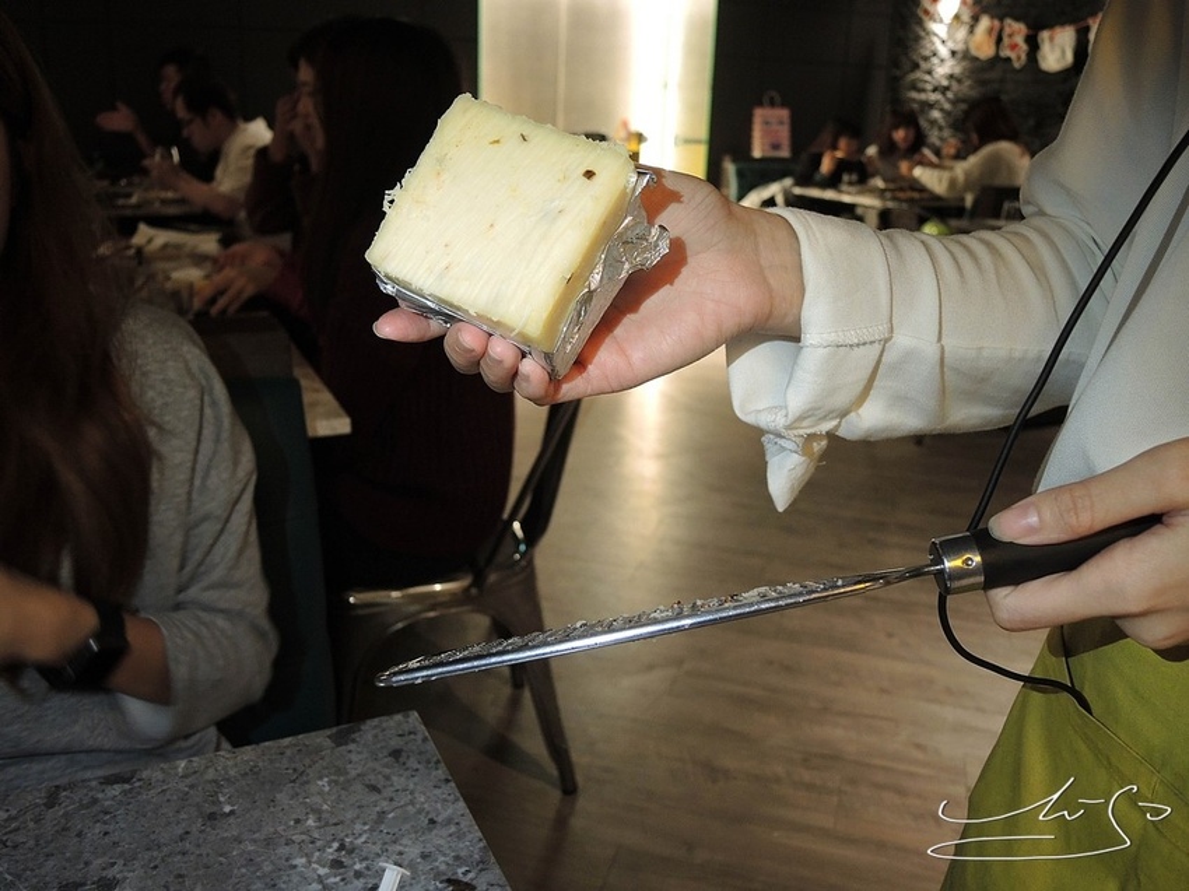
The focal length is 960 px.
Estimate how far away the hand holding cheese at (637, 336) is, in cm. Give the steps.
Opposite edges: (381, 339), (784, 217)
Real size ≈ 17.7 cm
Size in pixels = sqrt((784 - 381)^2 + (339 - 217)^2) = 421 px
Distance from the camera = focal length * real size / size in pixels = 960 * 17.7 / 421 = 40.4 cm
